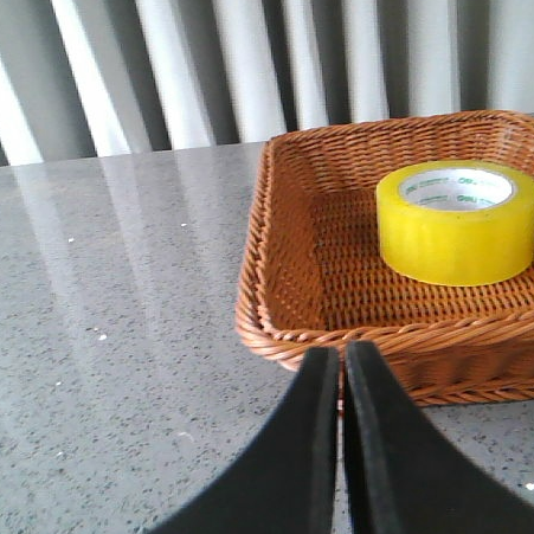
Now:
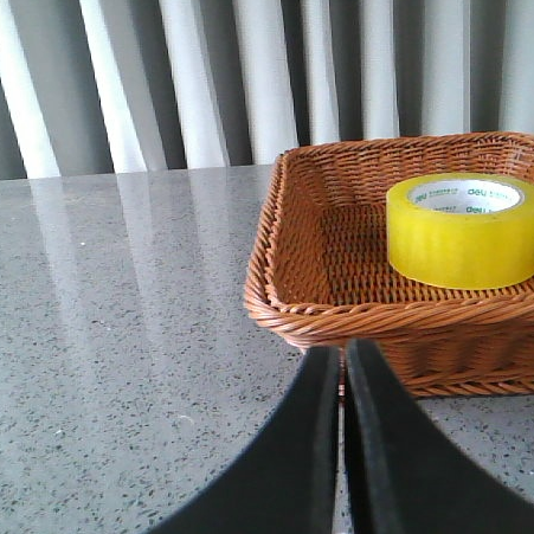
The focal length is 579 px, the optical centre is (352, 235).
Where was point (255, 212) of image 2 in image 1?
[244, 199]
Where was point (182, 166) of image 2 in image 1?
[167, 146]
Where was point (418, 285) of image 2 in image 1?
[411, 282]
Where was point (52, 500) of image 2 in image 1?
[58, 528]
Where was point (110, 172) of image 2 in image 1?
[93, 155]
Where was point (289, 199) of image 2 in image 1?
[277, 194]
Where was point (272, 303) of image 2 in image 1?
[265, 329]
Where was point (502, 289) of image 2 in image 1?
[496, 285]
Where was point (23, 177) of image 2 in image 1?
[3, 163]
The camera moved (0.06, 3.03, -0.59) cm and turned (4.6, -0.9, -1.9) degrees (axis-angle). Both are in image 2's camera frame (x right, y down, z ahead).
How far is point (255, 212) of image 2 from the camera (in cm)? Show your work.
In image 1: (244, 199)
Lens distortion: small
Without the rotation = (244, 199) rotated by (-4.6, 0.9, 1.9) degrees = (254, 242)
Disparity in y = 242 - 212 = 30 px
Pixels from centre = 242 - 235 = 7 px
Depth = (focal length * move down - pixels from centre * move ahead) / disparity = (579 * 3.03 - 7 * (-0.59)) / 30 = (1754.37 - (-4.13)) / 30 = 1758.5 / 30 = 58.6 cm
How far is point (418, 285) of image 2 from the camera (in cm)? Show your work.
In image 1: (411, 282)
Lens distortion: small
Without the rotation = (411, 282) rotated by (-4.6, 0.9, 1.9) degrees = (418, 331)
Disparity in y = 331 - 285 = 46 px
Pixels from centre = 331 - 235 = 96 px
Depth = (focal length * move down - pixels from centre * move ahead) / disparity = (579 * 3.03 - 96 * (-0.59)) / 46 = (1754.37 - (-56.64)) / 46 = 1811.01 / 46 = 39.4 cm
